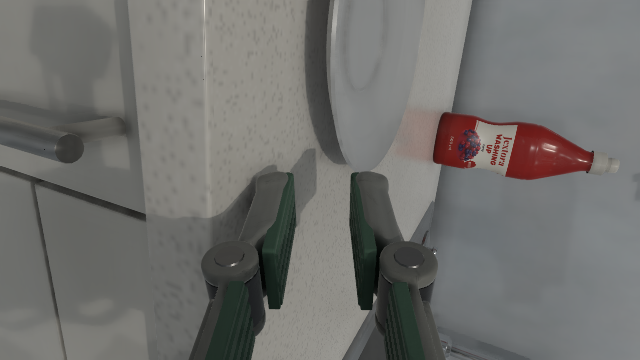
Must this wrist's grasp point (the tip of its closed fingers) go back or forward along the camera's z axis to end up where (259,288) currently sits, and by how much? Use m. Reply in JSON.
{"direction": "back", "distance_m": 0.030}

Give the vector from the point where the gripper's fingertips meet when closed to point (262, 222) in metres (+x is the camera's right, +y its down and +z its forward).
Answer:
(-0.018, -0.002, -0.021)

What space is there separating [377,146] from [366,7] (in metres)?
0.08

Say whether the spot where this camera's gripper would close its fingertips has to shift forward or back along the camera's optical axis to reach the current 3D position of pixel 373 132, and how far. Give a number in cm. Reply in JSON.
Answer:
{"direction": "forward", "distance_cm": 9.3}

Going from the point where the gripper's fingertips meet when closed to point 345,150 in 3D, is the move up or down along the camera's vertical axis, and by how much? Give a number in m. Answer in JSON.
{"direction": "up", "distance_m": 0.028}

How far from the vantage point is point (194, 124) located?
11.6cm

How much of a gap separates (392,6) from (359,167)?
102 millimetres

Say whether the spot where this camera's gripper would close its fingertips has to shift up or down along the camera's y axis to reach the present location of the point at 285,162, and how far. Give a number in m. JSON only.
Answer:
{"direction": "up", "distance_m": 0.022}

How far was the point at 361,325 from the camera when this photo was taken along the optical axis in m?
0.37

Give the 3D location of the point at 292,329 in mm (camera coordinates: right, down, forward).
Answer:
(-15, 81, 209)

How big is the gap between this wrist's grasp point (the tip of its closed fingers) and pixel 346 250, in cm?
14.0

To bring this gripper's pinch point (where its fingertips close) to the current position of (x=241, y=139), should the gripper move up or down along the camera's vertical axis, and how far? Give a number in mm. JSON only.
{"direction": "up", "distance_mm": 29}

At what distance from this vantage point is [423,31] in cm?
34.5

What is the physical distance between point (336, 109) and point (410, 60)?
130 mm

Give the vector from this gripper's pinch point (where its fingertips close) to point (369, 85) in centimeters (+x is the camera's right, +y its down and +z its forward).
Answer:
(2.8, -7.0, 8.9)

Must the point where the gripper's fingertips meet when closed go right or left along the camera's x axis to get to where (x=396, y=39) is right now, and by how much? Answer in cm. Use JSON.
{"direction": "right", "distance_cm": 4.7}

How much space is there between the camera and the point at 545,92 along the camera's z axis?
604mm

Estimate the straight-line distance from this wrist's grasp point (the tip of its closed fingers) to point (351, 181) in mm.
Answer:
18

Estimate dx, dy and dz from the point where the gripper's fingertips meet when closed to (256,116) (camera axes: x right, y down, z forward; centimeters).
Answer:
(-2.3, -3.7, 0.0)

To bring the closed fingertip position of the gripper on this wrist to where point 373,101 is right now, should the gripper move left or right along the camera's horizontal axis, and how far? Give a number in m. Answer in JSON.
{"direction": "right", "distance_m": 0.031}
